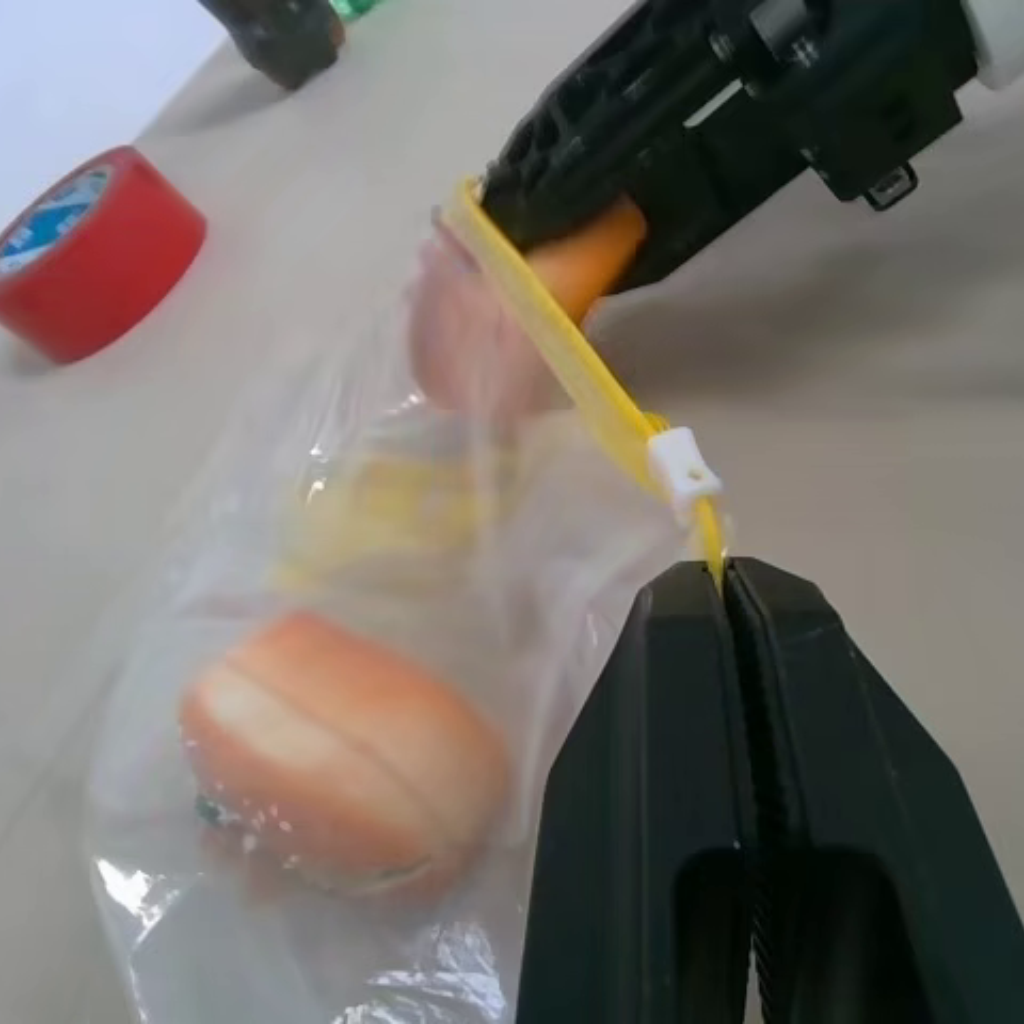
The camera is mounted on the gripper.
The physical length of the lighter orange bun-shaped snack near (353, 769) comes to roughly 63 mm.
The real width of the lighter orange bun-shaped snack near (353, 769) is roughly 45 mm.
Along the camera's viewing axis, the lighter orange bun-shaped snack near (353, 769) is 153 mm out.
